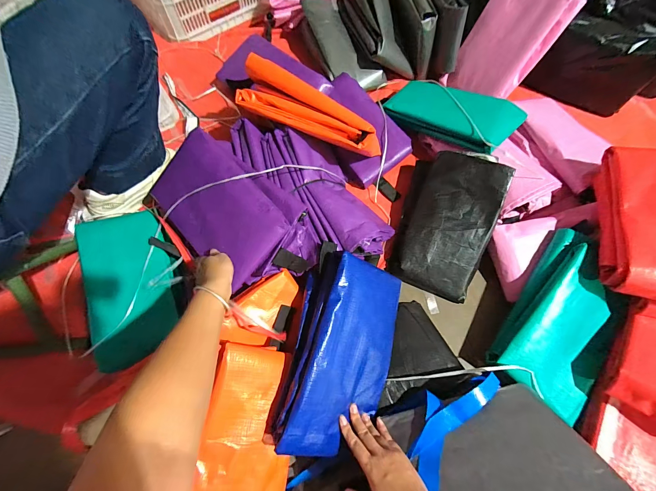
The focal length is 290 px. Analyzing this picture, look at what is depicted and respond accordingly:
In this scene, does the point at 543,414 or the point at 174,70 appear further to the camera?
the point at 174,70

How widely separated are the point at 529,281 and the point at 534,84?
648mm

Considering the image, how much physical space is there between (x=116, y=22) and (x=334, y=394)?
0.62m

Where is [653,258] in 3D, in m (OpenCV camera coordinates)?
(0.555, 0.023, 0.489)

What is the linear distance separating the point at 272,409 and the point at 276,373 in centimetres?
5.4

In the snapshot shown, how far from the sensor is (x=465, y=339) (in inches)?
23.94

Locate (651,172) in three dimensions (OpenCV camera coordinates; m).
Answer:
(0.618, -0.139, 0.547)

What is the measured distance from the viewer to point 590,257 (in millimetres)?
571

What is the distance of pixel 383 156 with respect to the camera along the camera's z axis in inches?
28.16

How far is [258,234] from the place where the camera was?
0.51 metres

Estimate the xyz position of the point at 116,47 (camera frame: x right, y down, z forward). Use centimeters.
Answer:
(-29.7, -27.9, 40.3)

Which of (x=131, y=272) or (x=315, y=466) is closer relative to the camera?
(x=315, y=466)

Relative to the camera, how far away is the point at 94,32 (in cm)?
38.4

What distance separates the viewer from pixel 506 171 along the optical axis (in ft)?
1.99

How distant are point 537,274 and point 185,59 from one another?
3.733 ft

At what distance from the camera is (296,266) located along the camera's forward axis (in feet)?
1.76

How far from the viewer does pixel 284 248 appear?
517mm

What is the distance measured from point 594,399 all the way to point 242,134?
87.1cm

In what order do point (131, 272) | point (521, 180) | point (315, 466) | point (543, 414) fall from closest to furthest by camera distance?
point (543, 414) < point (315, 466) < point (131, 272) < point (521, 180)

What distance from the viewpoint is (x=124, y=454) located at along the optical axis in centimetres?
21.5

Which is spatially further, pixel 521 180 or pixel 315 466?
pixel 521 180

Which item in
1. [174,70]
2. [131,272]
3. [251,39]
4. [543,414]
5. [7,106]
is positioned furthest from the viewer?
[174,70]

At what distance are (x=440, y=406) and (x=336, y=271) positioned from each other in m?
0.28
